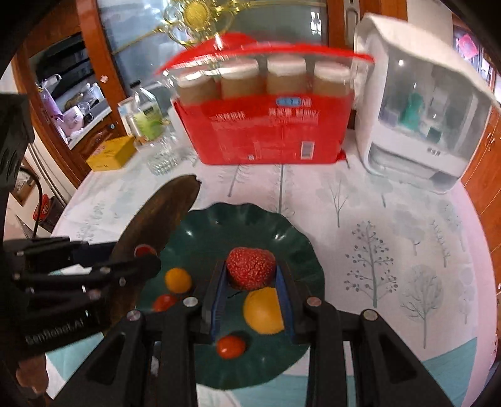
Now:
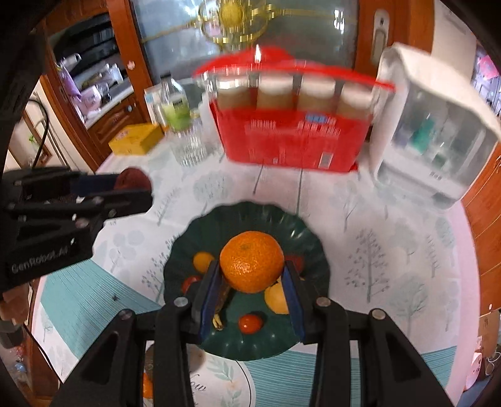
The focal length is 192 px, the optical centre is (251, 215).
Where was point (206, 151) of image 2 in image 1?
[179, 157]
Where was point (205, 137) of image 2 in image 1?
[179, 143]
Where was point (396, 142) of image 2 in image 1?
[384, 121]
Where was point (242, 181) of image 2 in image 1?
[217, 183]
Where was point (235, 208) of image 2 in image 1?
[207, 213]
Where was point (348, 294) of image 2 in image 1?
[350, 301]
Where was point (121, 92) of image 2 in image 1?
[103, 110]
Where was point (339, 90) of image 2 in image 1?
[312, 67]
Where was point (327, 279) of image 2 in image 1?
[322, 286]
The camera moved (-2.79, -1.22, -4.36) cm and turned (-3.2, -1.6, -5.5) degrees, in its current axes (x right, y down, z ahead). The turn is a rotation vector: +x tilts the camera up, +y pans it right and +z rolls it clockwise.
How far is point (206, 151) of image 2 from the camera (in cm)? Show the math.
Same point in image 1: (179, 157)
Lens distortion: too large to triangulate
Depth by eye ≈ 43.4 cm
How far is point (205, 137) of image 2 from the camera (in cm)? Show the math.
Same point in image 1: (179, 143)
Lens distortion: too large to triangulate
Depth by eye ≈ 42.2 cm
